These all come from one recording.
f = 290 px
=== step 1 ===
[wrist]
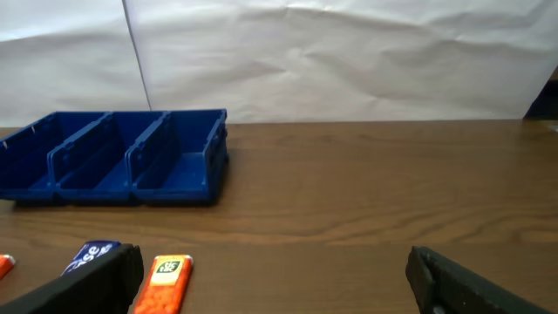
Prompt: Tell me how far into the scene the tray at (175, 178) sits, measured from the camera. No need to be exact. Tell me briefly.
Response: Approximately 435 millimetres.

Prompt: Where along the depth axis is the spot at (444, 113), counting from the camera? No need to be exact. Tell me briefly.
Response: About 579 millimetres from the camera.

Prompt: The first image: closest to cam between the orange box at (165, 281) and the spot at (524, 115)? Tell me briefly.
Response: Closer: the orange box at (165, 281)

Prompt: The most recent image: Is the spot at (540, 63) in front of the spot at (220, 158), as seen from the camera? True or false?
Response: False.

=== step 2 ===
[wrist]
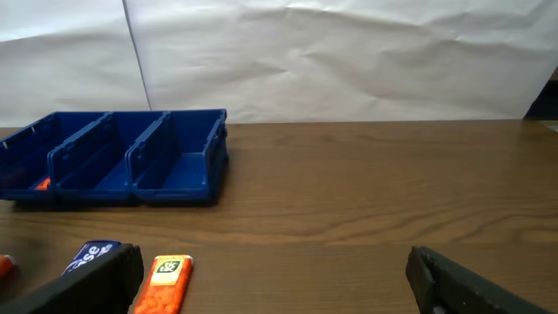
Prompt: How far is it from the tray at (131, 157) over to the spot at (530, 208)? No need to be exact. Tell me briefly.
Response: ~506 millimetres

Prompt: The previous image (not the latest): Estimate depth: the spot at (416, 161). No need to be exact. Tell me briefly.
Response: Close to 464 millimetres.

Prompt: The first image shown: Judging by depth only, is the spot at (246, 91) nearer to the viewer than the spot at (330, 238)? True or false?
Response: False.

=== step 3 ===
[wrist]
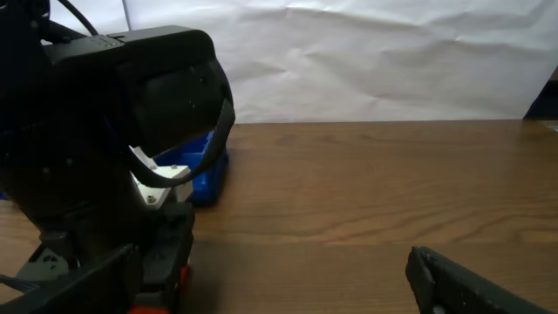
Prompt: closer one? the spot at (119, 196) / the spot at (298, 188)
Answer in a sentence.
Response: Pretty sure it's the spot at (119, 196).

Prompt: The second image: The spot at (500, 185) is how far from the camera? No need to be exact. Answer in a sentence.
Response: It's roughly 404 millimetres from the lens.

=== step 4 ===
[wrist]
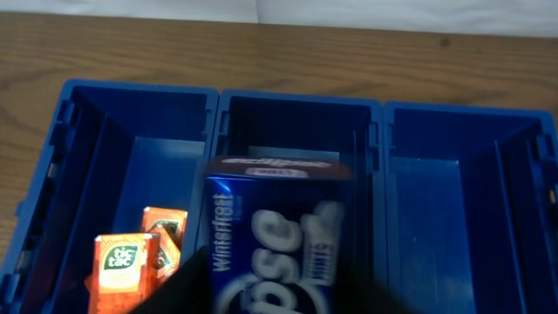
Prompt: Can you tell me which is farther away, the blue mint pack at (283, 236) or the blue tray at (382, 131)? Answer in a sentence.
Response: The blue tray sits farther back.

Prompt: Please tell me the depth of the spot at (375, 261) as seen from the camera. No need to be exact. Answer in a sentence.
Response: The spot at (375, 261) sits about 148 millimetres away.

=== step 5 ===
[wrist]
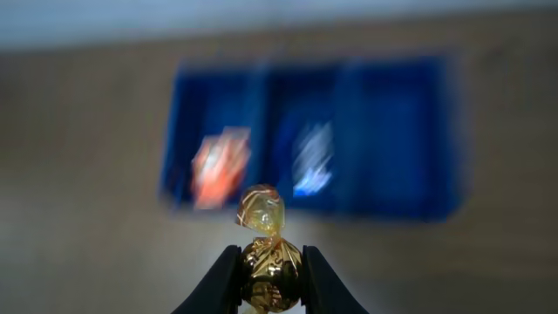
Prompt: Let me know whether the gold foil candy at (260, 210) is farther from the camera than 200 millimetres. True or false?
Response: False.

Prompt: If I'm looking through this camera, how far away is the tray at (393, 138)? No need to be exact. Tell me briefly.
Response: Close to 351 millimetres.

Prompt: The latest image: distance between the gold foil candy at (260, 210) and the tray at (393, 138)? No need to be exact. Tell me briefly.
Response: Roughly 303 millimetres in a straight line.

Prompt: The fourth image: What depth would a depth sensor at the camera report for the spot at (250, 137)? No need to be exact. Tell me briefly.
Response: Depth: 224 millimetres.

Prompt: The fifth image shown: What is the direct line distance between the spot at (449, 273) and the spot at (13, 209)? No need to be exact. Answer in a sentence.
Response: The distance is about 573 millimetres.

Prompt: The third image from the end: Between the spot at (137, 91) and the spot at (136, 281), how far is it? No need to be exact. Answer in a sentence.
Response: It's about 88 millimetres.

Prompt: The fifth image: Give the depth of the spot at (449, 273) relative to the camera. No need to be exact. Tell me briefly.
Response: Roughly 306 millimetres.

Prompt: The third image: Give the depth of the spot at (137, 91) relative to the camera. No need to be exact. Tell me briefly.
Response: Maybe 137 millimetres.

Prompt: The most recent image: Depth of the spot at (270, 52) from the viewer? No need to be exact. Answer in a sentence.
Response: The depth is 413 millimetres.

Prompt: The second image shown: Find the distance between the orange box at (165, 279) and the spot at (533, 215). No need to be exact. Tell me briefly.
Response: ~428 millimetres

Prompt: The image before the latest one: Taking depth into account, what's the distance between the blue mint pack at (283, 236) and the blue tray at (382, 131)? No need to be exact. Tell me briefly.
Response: Estimated: 131 millimetres.

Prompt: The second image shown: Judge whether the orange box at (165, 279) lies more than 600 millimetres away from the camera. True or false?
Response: False.

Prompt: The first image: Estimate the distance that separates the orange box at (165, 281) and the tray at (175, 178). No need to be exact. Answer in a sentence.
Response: I get 199 millimetres.

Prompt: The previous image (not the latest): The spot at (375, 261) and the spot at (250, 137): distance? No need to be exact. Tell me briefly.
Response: Approximately 126 millimetres.

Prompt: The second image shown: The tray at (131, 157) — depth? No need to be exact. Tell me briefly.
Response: Somewhere near 350 millimetres.

